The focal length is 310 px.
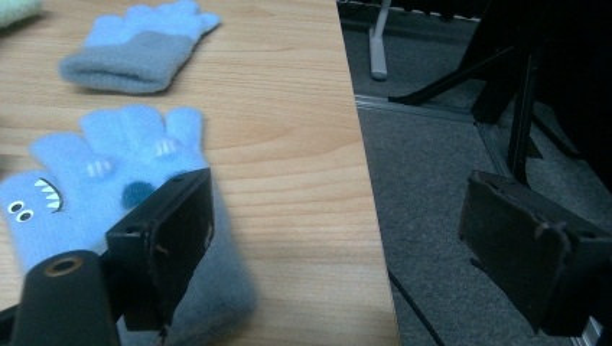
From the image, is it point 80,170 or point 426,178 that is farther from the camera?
point 426,178

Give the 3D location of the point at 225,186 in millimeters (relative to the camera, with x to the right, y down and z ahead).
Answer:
(-38, 7, 149)

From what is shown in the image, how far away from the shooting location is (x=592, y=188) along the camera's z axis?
1.100 m

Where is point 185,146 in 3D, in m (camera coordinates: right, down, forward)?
(-0.058, -0.013, 0.152)

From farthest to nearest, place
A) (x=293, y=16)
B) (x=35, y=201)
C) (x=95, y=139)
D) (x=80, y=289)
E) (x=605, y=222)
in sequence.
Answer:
(x=605, y=222) → (x=293, y=16) → (x=95, y=139) → (x=35, y=201) → (x=80, y=289)

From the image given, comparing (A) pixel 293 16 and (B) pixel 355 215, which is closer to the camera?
(B) pixel 355 215

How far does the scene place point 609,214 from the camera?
1026mm

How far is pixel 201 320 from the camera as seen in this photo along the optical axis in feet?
0.315

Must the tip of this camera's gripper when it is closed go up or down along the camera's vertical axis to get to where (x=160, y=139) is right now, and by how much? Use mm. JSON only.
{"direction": "up", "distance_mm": 23}

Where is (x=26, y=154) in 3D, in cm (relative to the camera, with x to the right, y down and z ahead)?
(-13.4, -0.8, 14.9)

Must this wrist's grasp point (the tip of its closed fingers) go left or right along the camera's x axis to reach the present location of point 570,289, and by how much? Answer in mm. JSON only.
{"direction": "right", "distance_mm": 43}

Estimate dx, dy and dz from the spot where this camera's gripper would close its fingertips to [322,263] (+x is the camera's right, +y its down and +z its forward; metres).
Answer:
(-0.002, 0.030, 0.016)

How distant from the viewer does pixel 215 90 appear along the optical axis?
200 mm

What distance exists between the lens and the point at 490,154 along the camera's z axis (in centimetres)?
118.9

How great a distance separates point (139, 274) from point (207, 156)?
10.5cm

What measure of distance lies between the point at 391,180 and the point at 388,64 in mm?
775

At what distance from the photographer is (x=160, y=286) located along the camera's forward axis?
0.064 meters

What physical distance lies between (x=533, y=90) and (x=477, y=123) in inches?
10.96

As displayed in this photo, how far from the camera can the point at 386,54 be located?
5.314ft

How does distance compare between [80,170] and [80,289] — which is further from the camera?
[80,170]

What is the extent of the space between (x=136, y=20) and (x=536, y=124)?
1531mm

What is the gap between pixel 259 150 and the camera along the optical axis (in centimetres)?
16.7

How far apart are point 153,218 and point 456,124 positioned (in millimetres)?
1404

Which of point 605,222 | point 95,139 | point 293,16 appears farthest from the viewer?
point 605,222

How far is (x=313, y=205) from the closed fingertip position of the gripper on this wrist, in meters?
0.036

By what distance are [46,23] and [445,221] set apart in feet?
3.214

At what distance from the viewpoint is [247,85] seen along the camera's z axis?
8.14 inches
